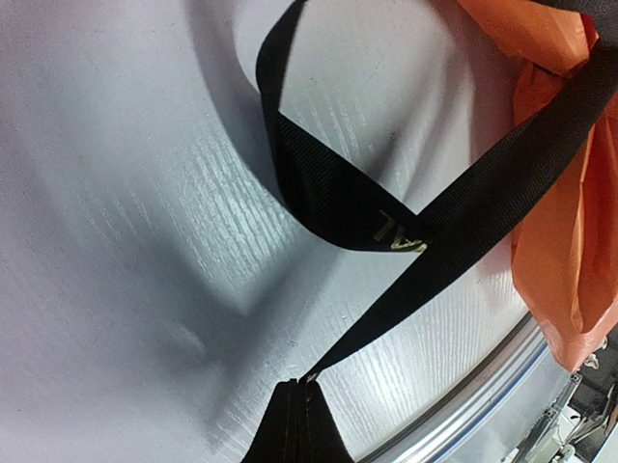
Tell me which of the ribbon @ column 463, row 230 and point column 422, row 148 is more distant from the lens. point column 422, row 148
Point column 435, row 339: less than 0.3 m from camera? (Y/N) Y
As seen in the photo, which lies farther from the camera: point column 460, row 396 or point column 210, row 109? point column 460, row 396
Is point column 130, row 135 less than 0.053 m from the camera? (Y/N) N
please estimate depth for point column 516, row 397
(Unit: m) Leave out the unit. 0.275
